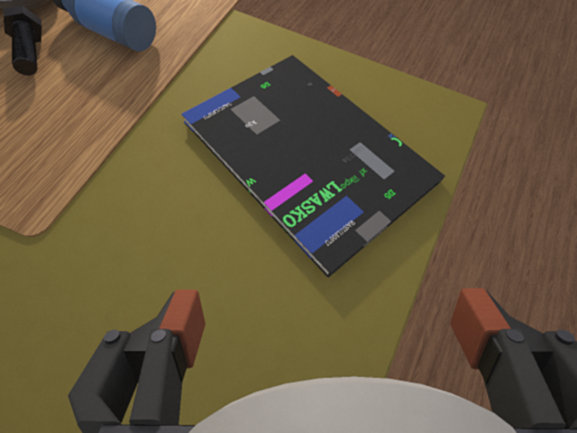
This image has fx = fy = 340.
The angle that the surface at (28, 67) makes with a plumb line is 0 deg.
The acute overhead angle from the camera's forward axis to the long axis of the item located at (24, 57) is 25 deg.
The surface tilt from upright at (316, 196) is 90 deg.
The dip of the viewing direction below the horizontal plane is 61 deg.
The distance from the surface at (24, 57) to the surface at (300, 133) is 27.4 cm.
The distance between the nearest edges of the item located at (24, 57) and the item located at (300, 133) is 15.6 cm.
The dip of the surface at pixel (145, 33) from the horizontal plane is 90 deg.
